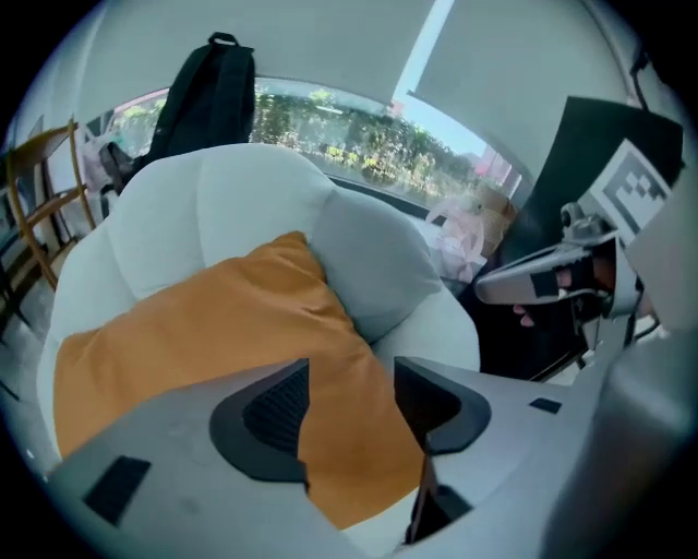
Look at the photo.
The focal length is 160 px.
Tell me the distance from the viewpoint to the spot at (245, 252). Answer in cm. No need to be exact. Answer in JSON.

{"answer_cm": 23}

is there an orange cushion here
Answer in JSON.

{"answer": true}

